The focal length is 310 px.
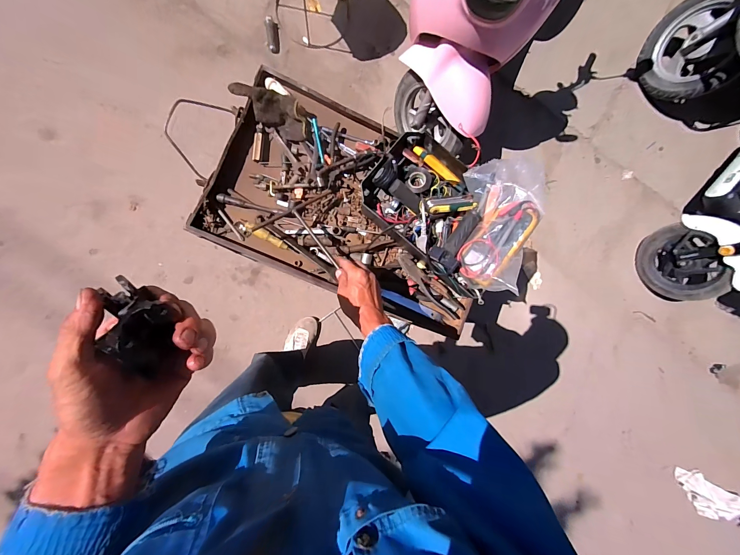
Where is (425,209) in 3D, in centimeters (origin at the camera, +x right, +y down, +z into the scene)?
(11.7, -14.5, 66.3)

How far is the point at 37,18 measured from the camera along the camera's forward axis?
4.074 feet

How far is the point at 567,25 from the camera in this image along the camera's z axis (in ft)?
4.750

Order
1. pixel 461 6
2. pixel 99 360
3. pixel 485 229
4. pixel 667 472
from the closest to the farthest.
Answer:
pixel 99 360 → pixel 485 229 → pixel 461 6 → pixel 667 472

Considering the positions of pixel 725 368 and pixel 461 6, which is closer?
pixel 461 6

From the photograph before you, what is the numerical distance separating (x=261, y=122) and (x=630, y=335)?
1764 mm

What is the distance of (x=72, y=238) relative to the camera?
1217mm

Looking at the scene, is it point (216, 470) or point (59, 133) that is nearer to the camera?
point (216, 470)

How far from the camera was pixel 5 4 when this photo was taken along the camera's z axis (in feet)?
4.040

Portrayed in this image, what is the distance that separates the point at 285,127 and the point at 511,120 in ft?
4.072

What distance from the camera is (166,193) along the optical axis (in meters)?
1.250

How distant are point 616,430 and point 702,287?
28.62 inches

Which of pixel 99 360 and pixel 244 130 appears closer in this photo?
pixel 99 360

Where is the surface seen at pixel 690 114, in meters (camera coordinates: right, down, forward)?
(1.468, -0.747, 1.433)

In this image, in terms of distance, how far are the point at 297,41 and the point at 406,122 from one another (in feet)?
1.984

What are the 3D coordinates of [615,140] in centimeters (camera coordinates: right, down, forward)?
(116.4, -64.6, 148.3)

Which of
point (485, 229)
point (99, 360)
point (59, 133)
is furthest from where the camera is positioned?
point (59, 133)

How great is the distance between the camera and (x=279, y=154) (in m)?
0.712

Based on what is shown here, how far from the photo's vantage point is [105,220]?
124.0 cm

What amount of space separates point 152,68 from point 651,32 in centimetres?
216.4

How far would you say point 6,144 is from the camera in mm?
1223

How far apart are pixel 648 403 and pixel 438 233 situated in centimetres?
154.4

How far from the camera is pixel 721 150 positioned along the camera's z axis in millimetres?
1409
